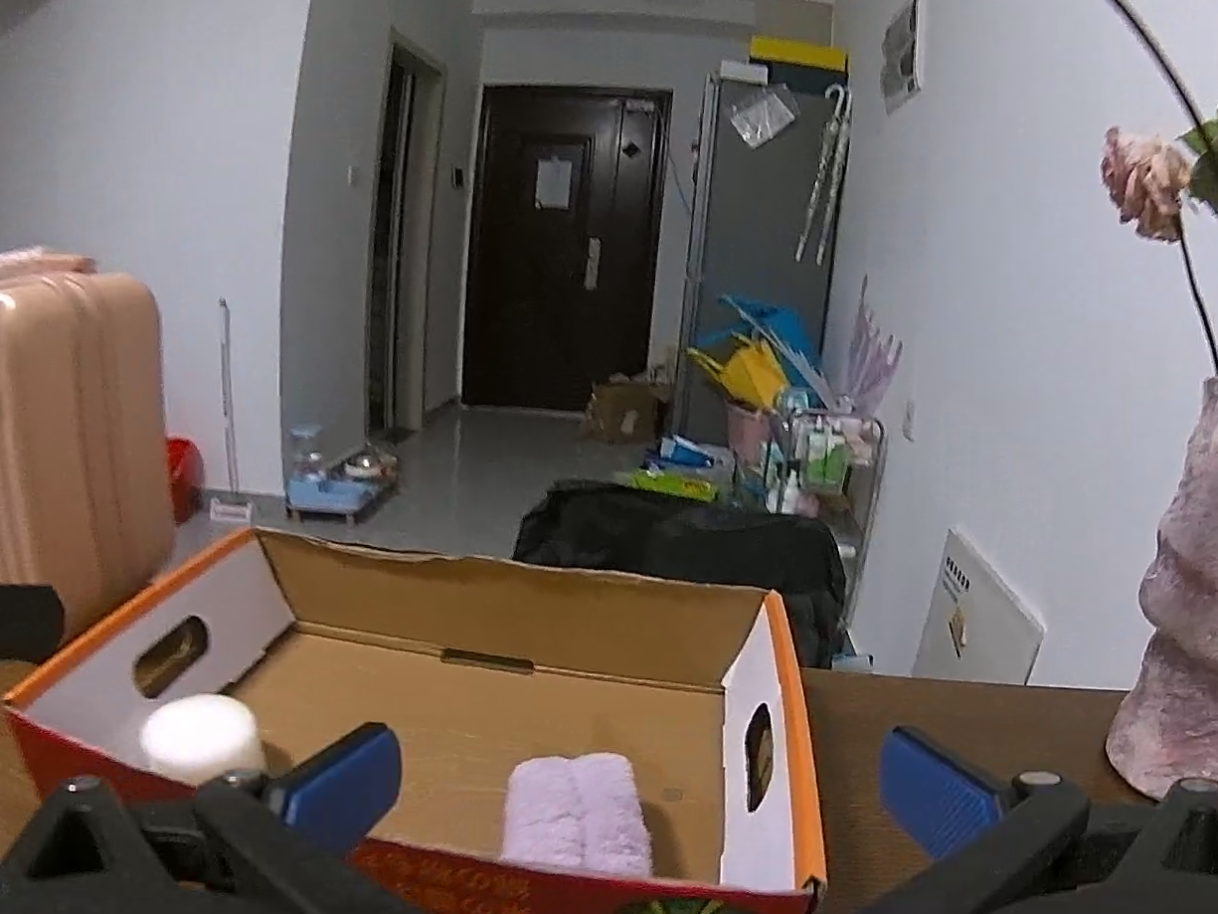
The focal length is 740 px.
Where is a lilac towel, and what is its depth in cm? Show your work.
Pixel: (572, 815)
Endpoints: (505, 807), (641, 816)
Apparent span = sqrt((641 - 505)^2 + (816 - 807)^2) = 136 px
Physical span ≈ 5.1 cm
Depth = focal length * physical span / apparent span = 740 * 5.1 / 136 = 27.7 cm
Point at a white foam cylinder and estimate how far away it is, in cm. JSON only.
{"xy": [196, 739], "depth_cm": 28.0}
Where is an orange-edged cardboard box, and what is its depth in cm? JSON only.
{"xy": [489, 666], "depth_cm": 43.5}
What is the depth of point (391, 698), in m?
0.394
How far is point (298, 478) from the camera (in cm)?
259.8
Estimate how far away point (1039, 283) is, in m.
0.995
